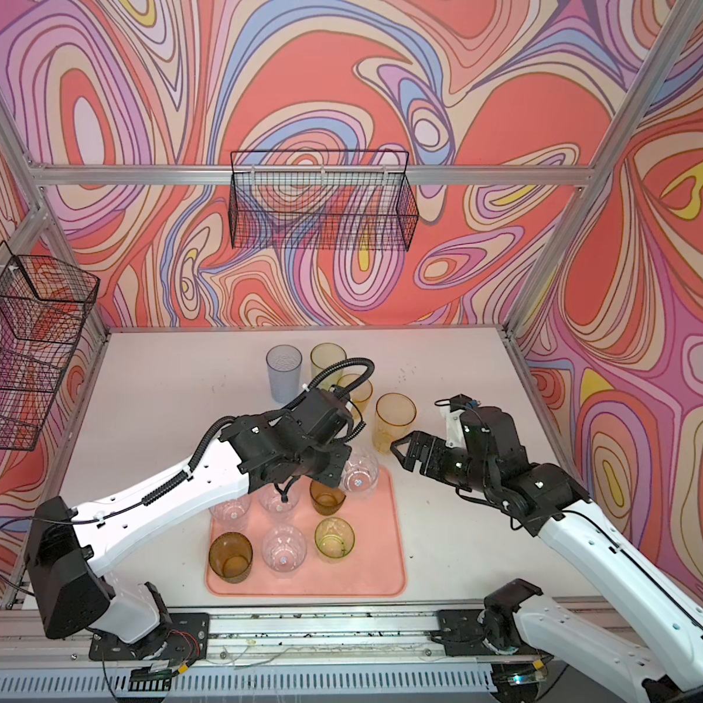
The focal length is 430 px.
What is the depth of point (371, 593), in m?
0.800
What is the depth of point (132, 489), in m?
0.456
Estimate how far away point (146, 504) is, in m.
0.435
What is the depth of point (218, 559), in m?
0.759
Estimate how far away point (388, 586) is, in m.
0.802
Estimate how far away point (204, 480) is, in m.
0.467
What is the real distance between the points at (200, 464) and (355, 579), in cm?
50.2
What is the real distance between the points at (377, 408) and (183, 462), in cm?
51.8
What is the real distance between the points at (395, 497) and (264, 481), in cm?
50.8
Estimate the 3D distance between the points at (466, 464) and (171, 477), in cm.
42.9
